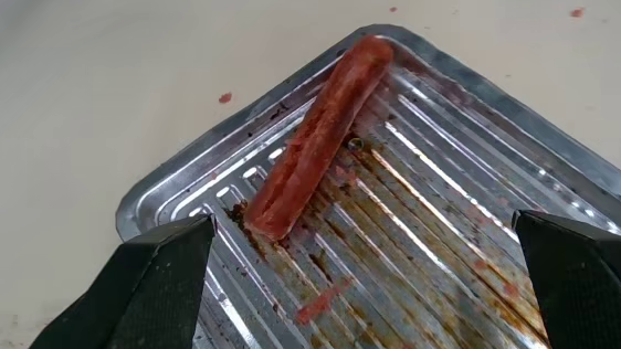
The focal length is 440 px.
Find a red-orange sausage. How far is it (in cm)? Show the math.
Position in the image: (288, 188)
Opposite edges: (300, 124), (337, 148)
Span in the image = sqrt((337 - 300)^2 + (148 - 124)^2) = 44 px
Actual span: about 1.5 cm
Depth = focal length * actual span / span in the image = 440 * 1.5 / 44 = 15.0 cm
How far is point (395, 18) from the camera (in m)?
0.184
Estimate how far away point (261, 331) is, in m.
0.131
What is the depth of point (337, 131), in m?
0.152
